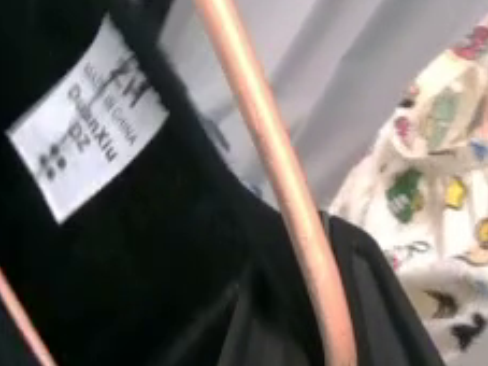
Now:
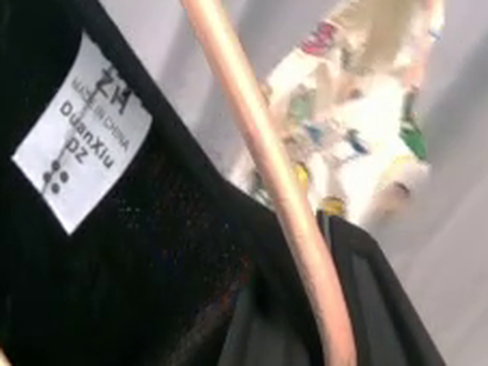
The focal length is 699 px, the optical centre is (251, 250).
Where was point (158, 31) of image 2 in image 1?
[290, 10]
